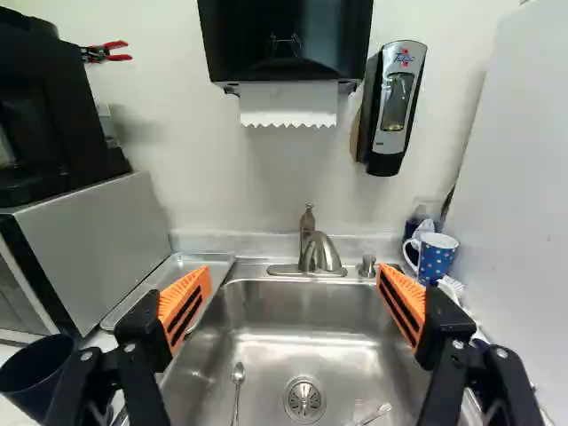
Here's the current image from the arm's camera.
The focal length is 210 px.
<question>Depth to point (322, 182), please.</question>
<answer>around 0.688 meters</answer>
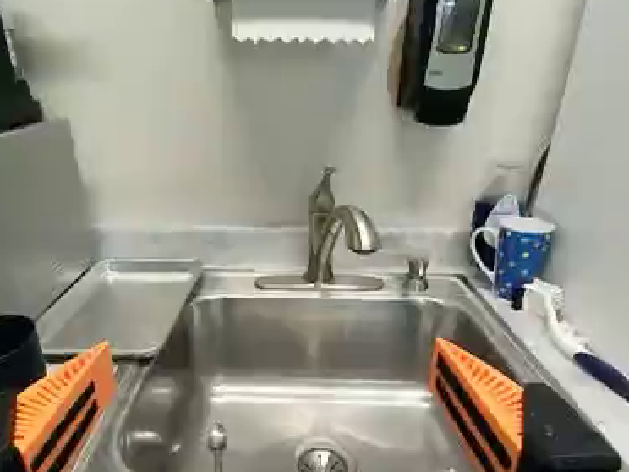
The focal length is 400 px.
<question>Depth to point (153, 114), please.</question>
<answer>around 0.795 meters</answer>
